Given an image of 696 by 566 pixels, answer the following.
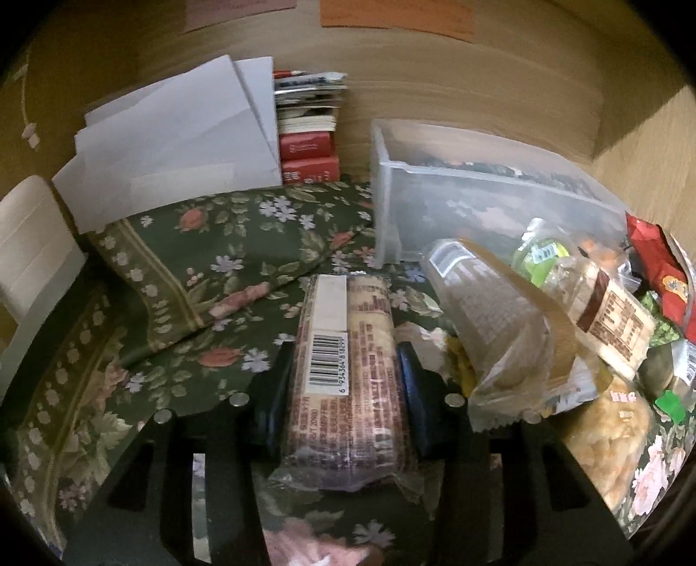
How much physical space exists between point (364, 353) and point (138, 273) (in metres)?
0.18

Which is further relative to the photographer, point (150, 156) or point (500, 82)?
point (500, 82)

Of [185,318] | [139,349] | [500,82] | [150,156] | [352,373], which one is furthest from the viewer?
[500,82]

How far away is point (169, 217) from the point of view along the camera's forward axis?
0.17m

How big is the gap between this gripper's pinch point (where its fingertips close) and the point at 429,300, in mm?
67

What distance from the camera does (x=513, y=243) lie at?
0.569 feet

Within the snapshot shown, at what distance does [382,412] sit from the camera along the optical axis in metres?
0.08

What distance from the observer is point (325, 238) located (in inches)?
8.00

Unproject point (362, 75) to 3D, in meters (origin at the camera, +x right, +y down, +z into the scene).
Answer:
(0.017, -0.259, 0.264)

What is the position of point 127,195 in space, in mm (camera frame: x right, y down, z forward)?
(-201, -78, 173)

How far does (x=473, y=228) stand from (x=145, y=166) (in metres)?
0.27

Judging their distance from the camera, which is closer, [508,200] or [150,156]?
[508,200]

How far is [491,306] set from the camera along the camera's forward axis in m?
0.11

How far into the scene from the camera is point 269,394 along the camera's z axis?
8.0 cm

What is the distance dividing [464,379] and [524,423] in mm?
61

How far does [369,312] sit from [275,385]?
5.3cm

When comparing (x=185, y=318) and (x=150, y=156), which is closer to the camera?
(x=185, y=318)

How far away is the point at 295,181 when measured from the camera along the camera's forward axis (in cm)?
25.8

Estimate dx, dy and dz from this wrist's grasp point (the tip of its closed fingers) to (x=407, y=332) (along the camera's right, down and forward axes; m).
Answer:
(0.034, -0.006, 0.017)

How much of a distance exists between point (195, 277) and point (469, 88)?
1.313 ft

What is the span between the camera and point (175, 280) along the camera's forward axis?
178mm

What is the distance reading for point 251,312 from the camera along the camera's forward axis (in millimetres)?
156

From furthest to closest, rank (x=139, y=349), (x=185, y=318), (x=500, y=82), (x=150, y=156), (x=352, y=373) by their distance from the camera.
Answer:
1. (x=500, y=82)
2. (x=150, y=156)
3. (x=185, y=318)
4. (x=139, y=349)
5. (x=352, y=373)

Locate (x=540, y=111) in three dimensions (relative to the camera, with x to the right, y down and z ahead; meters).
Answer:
(0.310, -0.275, 0.283)

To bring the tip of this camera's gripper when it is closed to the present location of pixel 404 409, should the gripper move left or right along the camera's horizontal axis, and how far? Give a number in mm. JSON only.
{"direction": "right", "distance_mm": 19}

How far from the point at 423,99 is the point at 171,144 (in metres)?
0.31

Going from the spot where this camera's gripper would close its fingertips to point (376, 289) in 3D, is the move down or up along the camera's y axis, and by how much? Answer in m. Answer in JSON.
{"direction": "up", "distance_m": 0.031}
